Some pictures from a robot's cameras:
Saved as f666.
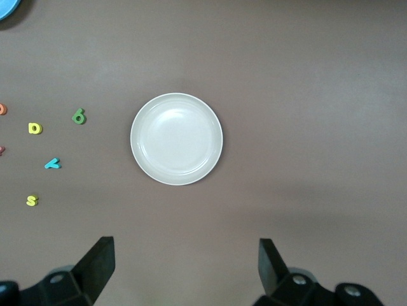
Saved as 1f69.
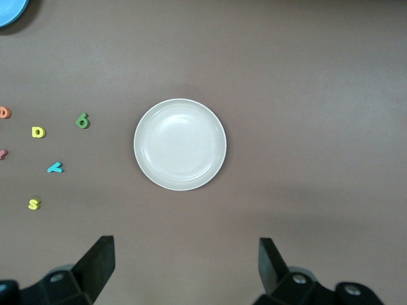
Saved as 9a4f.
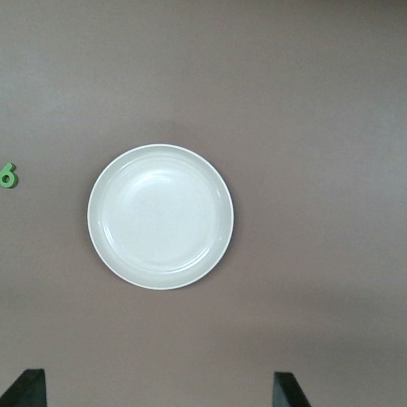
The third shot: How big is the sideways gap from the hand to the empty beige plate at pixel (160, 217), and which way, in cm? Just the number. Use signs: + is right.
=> -2.5
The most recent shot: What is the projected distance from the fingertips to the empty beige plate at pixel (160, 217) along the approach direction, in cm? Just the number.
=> 39.1
